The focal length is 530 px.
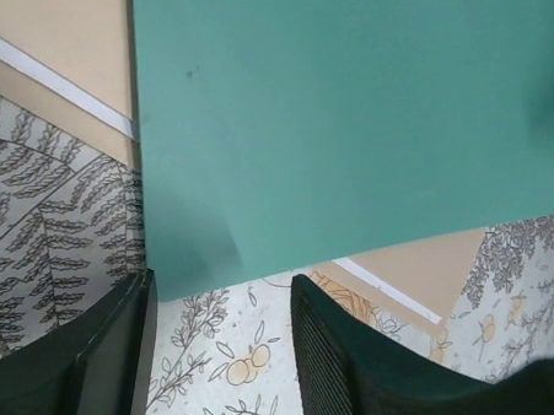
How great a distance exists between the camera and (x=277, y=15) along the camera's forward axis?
0.16 m

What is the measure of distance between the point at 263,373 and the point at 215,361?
23 millimetres

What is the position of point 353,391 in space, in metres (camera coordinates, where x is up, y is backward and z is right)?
(-0.023, -0.067, 0.009)

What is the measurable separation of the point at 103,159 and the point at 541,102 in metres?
0.20

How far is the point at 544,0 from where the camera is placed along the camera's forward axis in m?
0.23

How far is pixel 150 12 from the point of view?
5.42 inches

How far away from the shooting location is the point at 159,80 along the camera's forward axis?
0.465 ft

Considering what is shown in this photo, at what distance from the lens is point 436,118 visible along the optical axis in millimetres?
214

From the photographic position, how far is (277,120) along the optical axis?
6.67 inches

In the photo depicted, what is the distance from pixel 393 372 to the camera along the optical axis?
0.08m

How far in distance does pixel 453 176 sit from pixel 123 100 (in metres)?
0.15

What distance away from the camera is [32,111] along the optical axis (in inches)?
4.89

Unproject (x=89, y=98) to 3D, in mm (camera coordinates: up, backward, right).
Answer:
(28, -132, -49)

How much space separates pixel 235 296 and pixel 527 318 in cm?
21.5

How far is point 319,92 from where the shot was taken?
0.18m

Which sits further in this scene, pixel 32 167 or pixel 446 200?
pixel 446 200

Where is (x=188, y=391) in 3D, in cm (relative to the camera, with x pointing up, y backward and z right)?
(-5.8, -16.5, -2.8)

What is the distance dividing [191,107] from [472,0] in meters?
0.13

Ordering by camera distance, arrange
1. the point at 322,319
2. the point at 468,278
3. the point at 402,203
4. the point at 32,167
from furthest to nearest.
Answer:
the point at 468,278
the point at 402,203
the point at 32,167
the point at 322,319

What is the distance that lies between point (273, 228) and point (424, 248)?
8.9cm

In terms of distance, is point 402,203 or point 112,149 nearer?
point 112,149

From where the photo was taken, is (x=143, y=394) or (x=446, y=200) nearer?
(x=143, y=394)

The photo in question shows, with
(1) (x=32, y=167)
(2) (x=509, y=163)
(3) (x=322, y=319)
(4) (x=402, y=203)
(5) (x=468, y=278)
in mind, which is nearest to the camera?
(3) (x=322, y=319)
